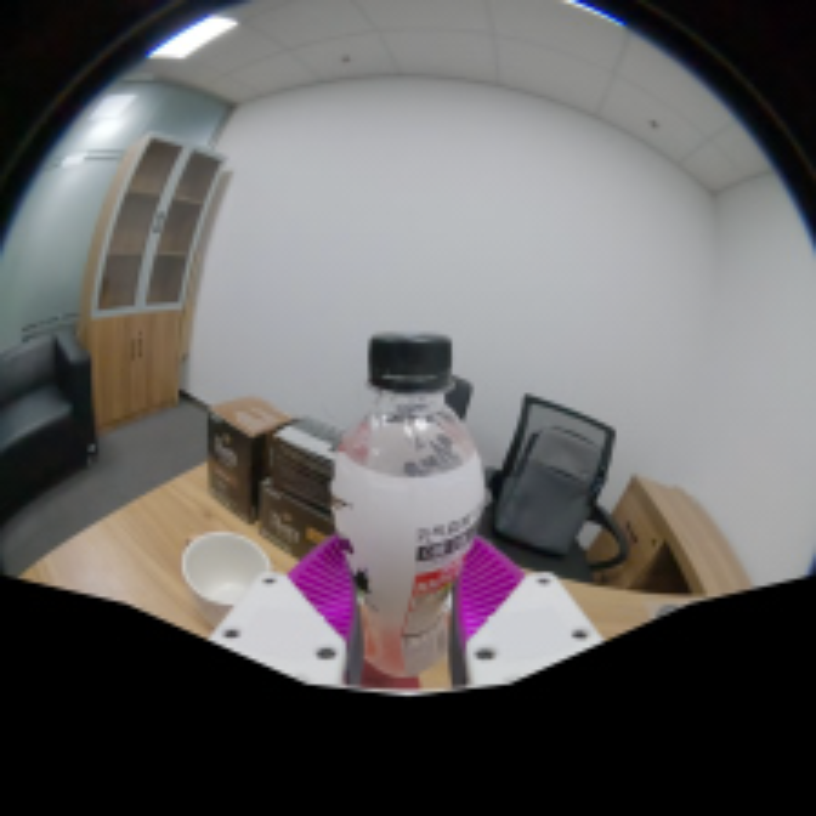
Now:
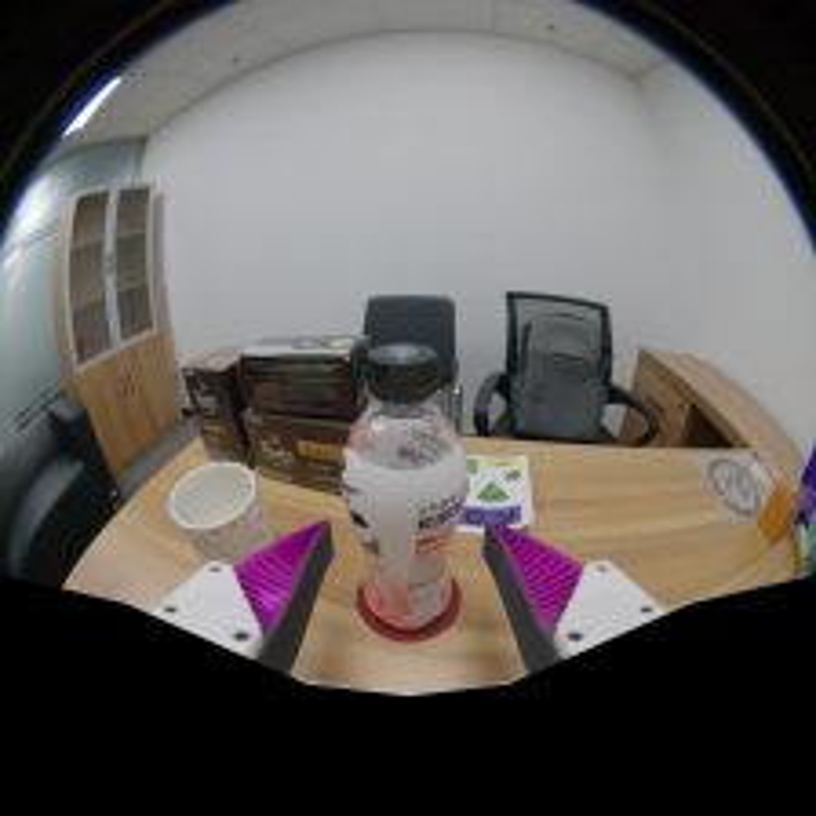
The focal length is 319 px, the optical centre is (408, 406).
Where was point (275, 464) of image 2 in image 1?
[277, 532]
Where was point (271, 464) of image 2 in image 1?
[274, 531]
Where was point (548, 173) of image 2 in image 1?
[599, 282]
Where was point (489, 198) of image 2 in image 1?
[536, 293]
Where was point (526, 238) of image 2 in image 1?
[558, 342]
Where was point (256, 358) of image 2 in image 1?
[289, 445]
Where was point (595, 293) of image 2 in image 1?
[606, 410]
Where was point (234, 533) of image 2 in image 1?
hidden
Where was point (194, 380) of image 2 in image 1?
[219, 428]
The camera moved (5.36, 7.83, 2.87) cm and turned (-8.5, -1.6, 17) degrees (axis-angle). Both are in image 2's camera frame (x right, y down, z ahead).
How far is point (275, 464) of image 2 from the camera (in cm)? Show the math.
Same point in image 1: (277, 532)
Lens distortion: too large to triangulate
Estimated depth: about 36.5 cm
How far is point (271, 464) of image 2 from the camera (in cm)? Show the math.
Same point in image 1: (274, 531)
Lens distortion: too large to triangulate
Estimated depth: about 36.7 cm
